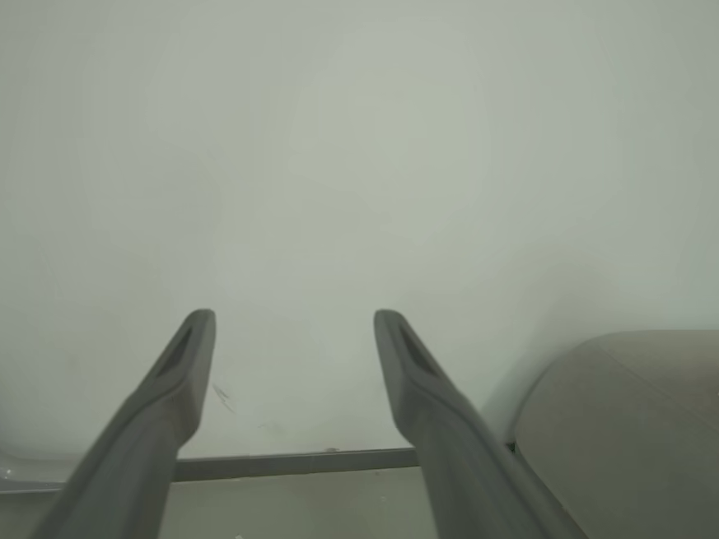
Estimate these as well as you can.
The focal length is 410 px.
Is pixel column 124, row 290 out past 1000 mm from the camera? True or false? false
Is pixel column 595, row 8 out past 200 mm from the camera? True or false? true
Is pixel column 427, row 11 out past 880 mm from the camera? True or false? false
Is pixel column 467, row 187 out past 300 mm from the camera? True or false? true
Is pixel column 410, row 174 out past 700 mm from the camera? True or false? false
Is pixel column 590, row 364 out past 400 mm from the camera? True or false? true
